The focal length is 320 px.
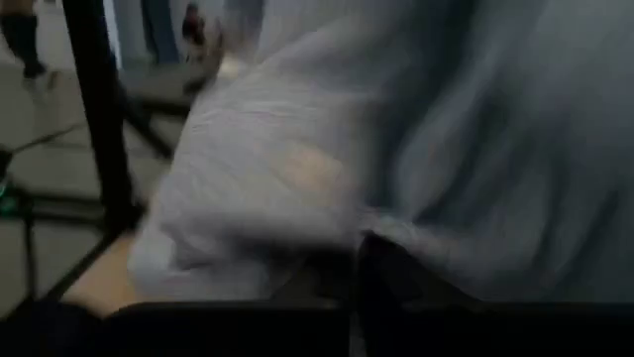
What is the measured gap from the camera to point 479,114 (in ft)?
0.34

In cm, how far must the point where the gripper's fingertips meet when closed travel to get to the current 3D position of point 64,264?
53.4

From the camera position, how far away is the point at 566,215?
0.10 meters

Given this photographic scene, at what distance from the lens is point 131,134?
48.9 centimetres

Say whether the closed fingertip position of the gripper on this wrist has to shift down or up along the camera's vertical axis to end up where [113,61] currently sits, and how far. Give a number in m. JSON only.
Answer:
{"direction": "up", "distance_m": 0.184}

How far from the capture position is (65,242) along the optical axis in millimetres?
507

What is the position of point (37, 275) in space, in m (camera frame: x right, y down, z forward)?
(-0.391, 0.132, 0.442)

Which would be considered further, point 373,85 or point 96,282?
point 96,282

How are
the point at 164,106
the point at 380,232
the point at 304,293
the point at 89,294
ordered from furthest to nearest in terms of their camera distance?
the point at 164,106 > the point at 89,294 > the point at 380,232 > the point at 304,293

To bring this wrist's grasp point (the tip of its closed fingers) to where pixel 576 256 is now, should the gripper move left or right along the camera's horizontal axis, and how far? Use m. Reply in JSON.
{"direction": "right", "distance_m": 0.072}

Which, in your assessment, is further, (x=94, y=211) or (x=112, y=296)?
(x=94, y=211)

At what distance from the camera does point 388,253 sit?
7.9cm

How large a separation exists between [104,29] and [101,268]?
0.34 metres

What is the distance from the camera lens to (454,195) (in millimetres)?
103

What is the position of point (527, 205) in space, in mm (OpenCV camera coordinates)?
(68, 8, 104)

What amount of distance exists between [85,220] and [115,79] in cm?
25.3

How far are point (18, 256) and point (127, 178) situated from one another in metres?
0.18

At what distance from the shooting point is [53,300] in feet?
1.20

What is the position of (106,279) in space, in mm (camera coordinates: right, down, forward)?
(-302, 141, 452)

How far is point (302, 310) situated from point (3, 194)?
30.16 inches

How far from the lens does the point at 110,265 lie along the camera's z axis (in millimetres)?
477

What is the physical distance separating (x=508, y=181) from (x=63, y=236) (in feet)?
2.10

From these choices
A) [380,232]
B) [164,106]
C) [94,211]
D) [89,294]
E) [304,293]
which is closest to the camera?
[304,293]

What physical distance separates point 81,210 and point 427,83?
0.64 meters

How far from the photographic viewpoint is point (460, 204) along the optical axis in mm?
103

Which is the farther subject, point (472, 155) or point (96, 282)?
point (96, 282)

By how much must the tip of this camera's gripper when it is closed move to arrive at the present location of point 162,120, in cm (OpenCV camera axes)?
(-43.1, -18.0, 75.5)
